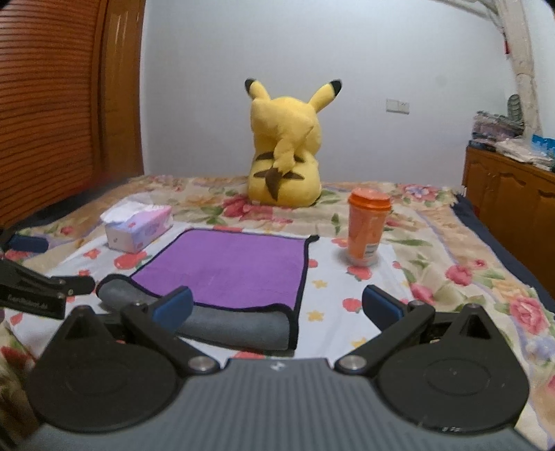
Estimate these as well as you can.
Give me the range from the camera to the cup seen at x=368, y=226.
Looking through the camera, the cup seen at x=368, y=226 is about 0.432 m away.
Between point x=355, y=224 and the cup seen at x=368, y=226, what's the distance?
Point x=355, y=224 and the cup seen at x=368, y=226 are 0.026 m apart.
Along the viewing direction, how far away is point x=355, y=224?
The camera is separated from point x=355, y=224 by 0.450 m.
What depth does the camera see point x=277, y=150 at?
Measured from the camera, point x=277, y=150 is 0.725 m away.
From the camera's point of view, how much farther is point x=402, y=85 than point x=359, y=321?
The depth of point x=402, y=85 minus the depth of point x=359, y=321 comes out to 1.091 m.
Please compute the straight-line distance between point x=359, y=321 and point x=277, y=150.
The distance separating point x=359, y=321 and point x=277, y=150 is roughly 0.545 m.
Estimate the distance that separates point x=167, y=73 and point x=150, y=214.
Measured in 3D, the distance from point x=167, y=73 to point x=150, y=214 is 1.725 m.
